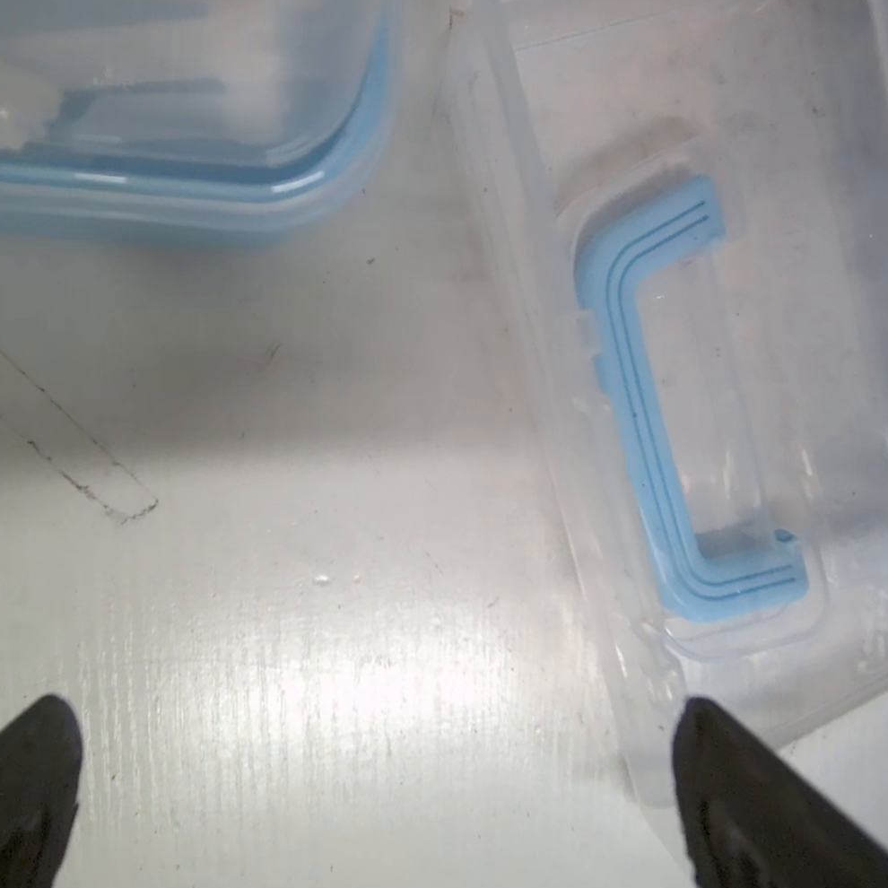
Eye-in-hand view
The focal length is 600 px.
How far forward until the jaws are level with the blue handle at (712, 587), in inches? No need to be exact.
Roughly 4in ahead of the tips.
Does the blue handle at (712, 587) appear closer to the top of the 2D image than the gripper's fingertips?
Yes.
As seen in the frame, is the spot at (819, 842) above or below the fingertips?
In the frame, the spot at (819, 842) is below the fingertips.
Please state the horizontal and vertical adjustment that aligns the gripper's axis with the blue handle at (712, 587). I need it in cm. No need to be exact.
Move the gripper 12cm right and 6cm down.
